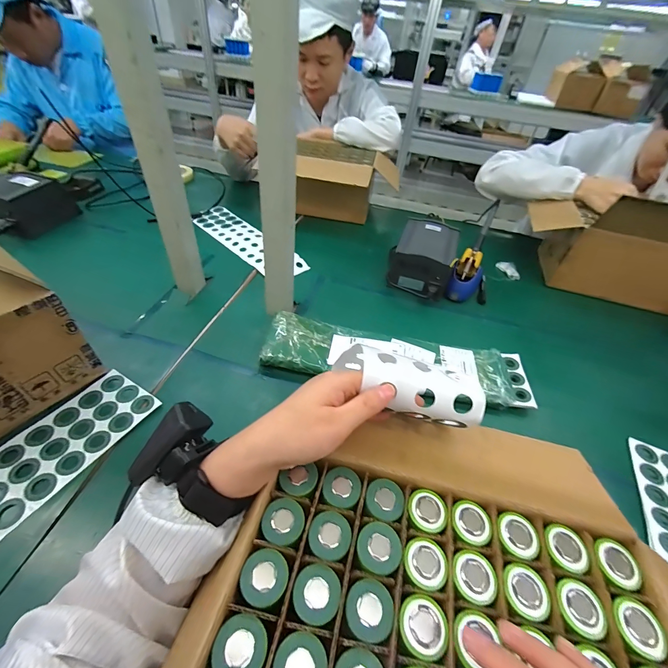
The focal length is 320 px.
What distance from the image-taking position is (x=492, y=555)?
24.7 cm

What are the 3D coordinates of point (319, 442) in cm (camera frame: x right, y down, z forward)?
(-1.1, 8.2, 24.3)

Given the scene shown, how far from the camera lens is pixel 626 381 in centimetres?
63.0

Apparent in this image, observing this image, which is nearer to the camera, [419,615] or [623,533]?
[419,615]

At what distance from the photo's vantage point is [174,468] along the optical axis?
0.811 ft

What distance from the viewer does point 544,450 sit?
33.0cm

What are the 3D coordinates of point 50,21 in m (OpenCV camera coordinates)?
(-0.957, -1.055, 1.081)

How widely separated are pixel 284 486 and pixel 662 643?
28.2 cm

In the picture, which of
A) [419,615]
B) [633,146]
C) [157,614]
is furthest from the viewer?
[633,146]

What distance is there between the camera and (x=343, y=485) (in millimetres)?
273

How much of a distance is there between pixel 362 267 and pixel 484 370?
0.39 metres

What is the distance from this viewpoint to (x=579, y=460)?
32.7 cm

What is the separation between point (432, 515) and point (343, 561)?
82 mm

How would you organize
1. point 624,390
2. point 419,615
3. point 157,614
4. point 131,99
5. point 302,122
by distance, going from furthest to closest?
point 302,122
point 624,390
point 131,99
point 157,614
point 419,615

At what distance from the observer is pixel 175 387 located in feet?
1.67

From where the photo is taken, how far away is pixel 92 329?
1.786 ft

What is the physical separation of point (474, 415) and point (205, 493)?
0.747ft

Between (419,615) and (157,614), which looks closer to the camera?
(419,615)

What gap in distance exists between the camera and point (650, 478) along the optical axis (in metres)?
0.46

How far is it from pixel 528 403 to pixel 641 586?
30.3cm

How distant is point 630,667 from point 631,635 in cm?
2.0

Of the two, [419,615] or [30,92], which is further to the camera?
[30,92]

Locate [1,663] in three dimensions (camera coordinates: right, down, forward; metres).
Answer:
(-0.233, 0.231, 0.225)
